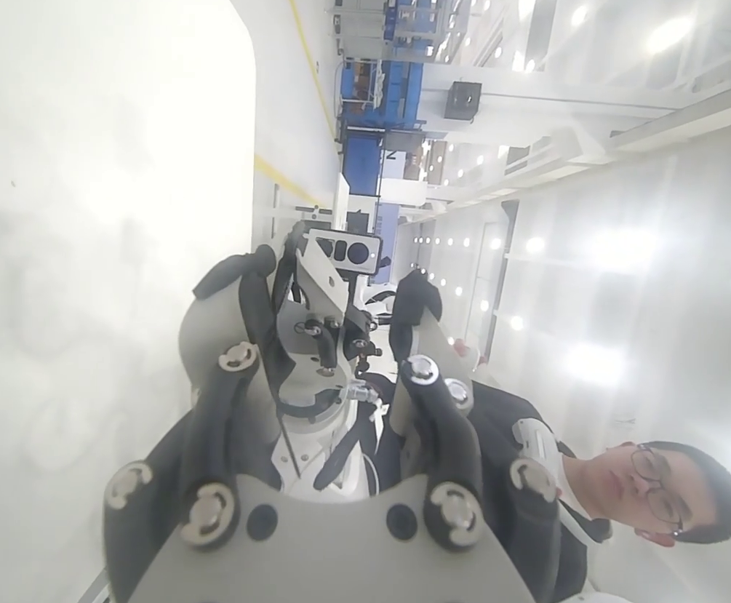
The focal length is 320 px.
The depth of pixel 518,271 minus the depth of pixel 59,437 comes out to six thousand three hundred sixty-nine millimetres.
The Euclidean distance from pixel 30,471 to pixel 52,460 measures sixteen millimetres.
Depth comparison of pixel 30,471 and pixel 665,123: the farther is pixel 665,123.
In the real scene, pixel 59,437 and pixel 518,271 are separated by seven thousand one hundred fifty-four millimetres, point to point.
